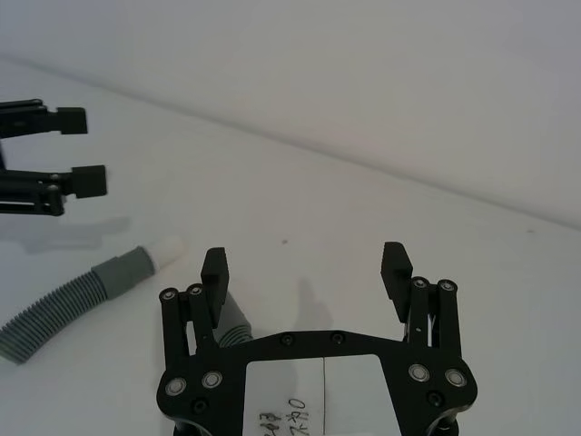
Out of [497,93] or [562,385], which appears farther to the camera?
[497,93]

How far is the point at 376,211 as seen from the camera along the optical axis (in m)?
0.376

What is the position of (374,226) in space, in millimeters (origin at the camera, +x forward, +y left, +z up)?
(358, -82, -9)

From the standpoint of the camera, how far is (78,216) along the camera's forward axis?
31.5cm

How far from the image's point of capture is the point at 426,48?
0.340 metres

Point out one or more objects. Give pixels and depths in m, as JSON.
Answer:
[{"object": "short pipe", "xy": [83, 297], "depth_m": 0.243}]

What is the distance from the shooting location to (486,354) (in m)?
0.275

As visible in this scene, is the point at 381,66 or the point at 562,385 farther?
the point at 381,66

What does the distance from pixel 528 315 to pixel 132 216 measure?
361mm

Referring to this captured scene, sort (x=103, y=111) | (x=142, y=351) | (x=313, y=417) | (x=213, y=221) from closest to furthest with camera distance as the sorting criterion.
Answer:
(x=313, y=417)
(x=142, y=351)
(x=213, y=221)
(x=103, y=111)

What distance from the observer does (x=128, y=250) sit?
0.976 ft

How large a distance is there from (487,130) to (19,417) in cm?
44.7

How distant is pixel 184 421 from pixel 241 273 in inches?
7.84

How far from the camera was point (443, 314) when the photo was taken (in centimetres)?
13.9

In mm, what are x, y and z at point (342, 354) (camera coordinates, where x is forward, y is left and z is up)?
(112, -16, -43)

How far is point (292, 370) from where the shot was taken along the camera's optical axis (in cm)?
10.7

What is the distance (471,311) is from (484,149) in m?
0.185

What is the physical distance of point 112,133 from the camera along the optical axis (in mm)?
416
